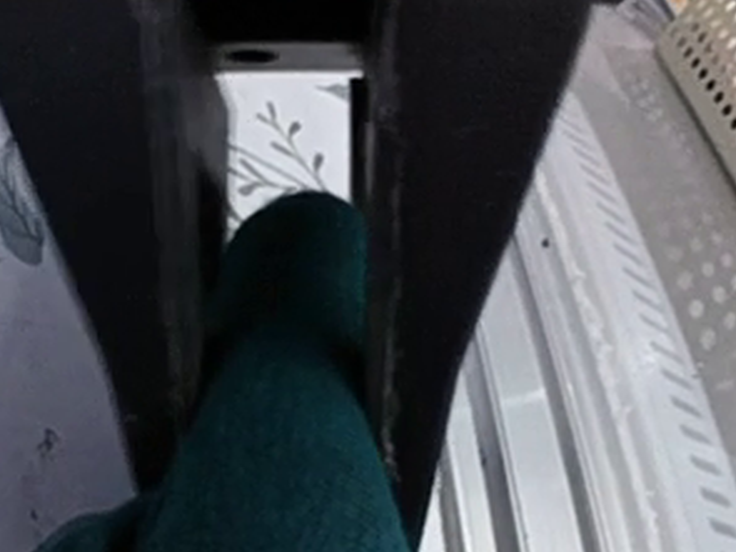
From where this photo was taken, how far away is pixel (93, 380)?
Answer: 131 millimetres
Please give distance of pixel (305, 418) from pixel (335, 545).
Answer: 14 millimetres
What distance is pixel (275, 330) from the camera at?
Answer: 97 millimetres
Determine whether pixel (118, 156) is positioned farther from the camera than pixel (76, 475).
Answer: nope
